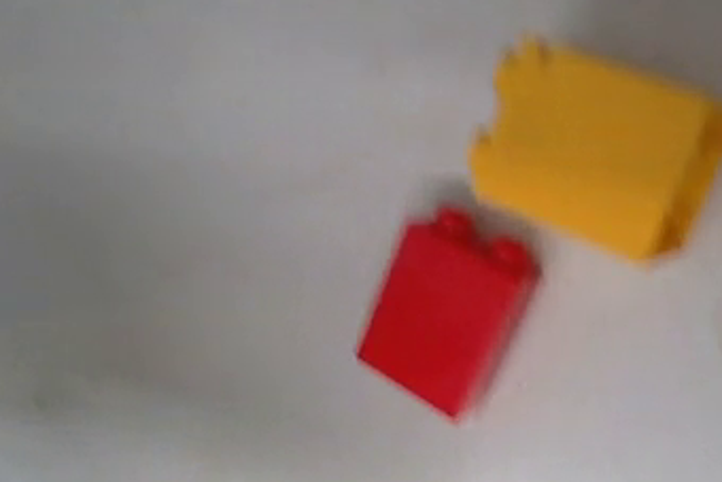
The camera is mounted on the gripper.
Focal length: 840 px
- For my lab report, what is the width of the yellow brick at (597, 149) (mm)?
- 31 mm
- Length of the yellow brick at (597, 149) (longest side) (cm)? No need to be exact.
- 4 cm
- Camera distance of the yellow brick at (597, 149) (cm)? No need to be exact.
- 15 cm
